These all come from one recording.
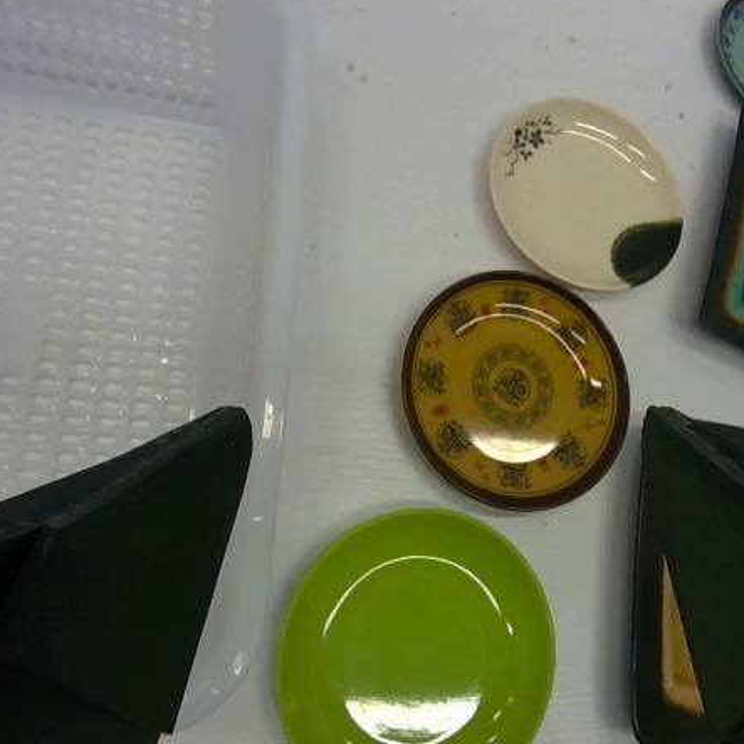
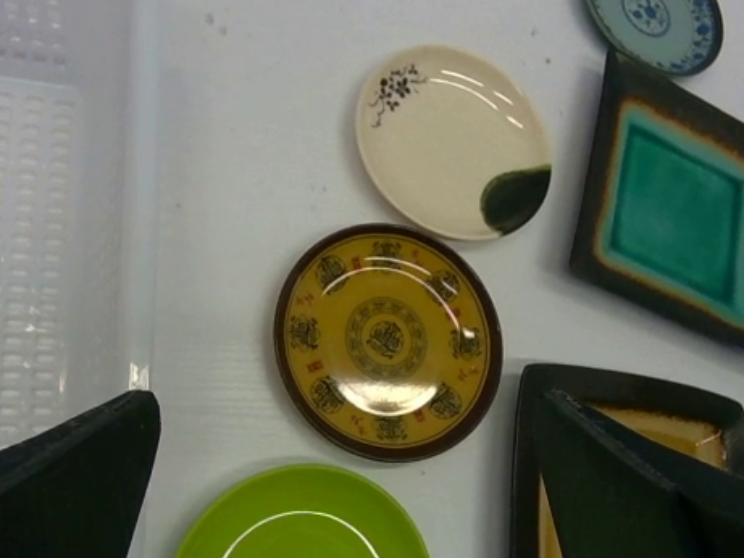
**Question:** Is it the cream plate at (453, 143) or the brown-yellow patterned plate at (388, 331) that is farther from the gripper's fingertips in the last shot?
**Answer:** cream plate

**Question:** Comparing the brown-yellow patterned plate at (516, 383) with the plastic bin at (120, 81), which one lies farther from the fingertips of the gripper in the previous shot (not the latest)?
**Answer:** plastic bin

